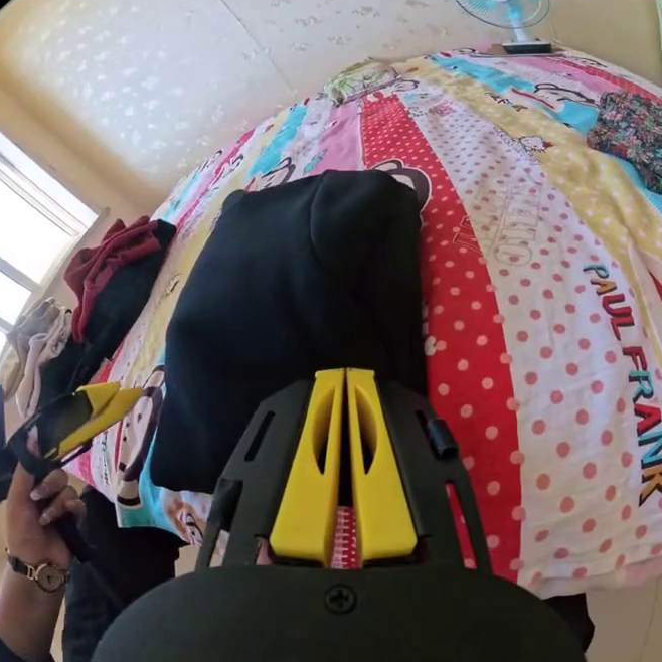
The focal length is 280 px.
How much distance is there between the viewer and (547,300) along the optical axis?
0.500 ft

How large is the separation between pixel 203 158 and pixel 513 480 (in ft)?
5.857

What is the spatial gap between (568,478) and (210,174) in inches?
52.57

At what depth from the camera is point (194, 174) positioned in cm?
126.7

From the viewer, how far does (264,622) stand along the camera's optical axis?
0.102ft

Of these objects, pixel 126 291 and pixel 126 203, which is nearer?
pixel 126 291

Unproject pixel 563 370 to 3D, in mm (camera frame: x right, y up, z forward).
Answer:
(130, -16, 124)

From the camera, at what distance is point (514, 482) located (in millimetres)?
106

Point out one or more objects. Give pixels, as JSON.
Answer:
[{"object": "shirt", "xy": [290, 312]}, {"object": "bed", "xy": [602, 372]}]

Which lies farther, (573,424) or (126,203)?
(126,203)

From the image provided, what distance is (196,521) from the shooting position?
0.625ft

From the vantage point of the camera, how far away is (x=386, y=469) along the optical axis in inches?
2.78

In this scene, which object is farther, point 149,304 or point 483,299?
point 149,304

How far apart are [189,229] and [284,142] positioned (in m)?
0.358

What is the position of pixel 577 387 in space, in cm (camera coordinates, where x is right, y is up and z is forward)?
(13.4, -2.4, 11.5)

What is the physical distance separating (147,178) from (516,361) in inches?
77.51

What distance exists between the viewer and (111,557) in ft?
0.817

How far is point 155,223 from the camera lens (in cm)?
61.7
